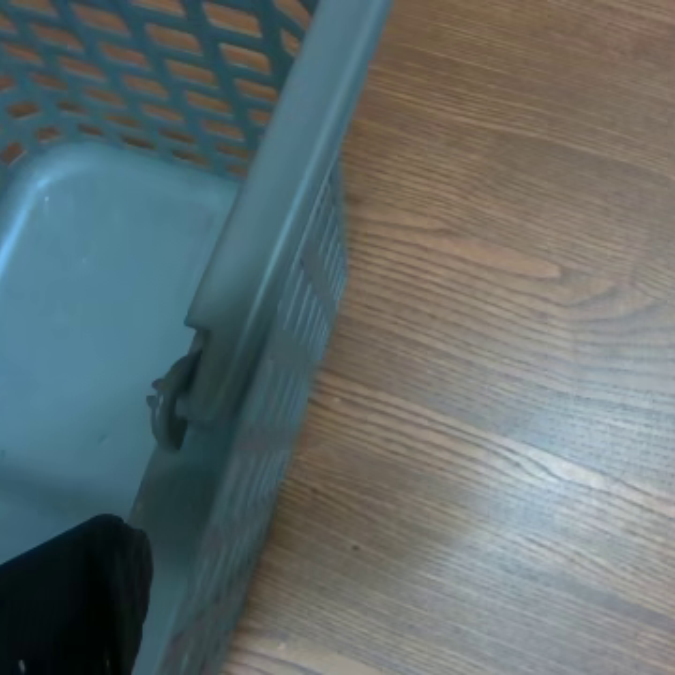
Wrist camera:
Sideways move to line up with the grey basket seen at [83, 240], please. Round it.
left 0.23 metres
How far is the grey basket in front of your fingers, counting only the gripper's forward direction? Round it.
around 0.31 metres
